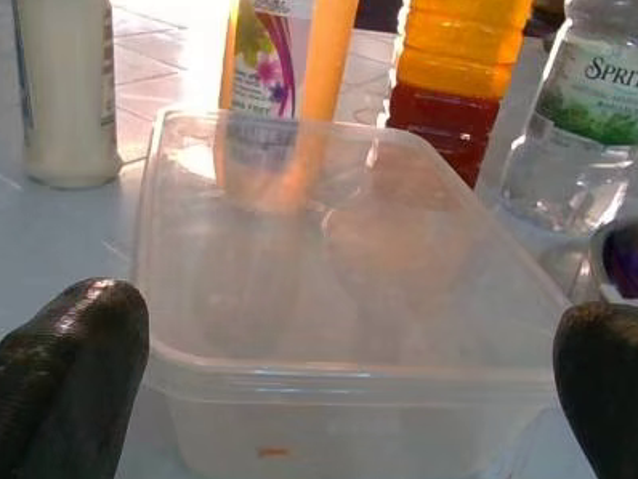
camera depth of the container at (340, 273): 25 centimeters
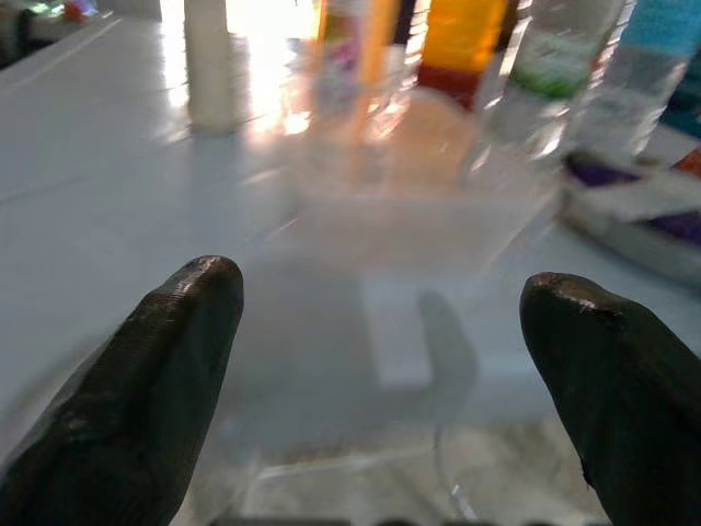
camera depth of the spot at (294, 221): 23 centimeters
